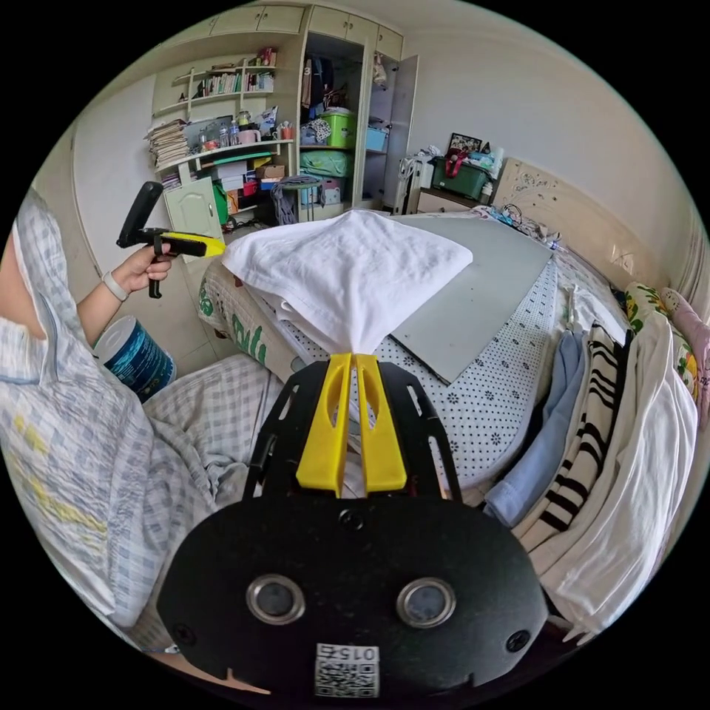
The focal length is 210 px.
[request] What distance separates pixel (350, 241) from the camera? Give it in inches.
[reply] Estimated at 14.8 inches.
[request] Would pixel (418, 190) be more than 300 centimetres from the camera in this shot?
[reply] No.
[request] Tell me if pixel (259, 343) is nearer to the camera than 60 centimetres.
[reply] Yes.
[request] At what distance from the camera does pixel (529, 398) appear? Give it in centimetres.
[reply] That's 21.2 centimetres.
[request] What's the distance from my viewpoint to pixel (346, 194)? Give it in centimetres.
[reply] The camera is 220.6 centimetres from pixel (346, 194).
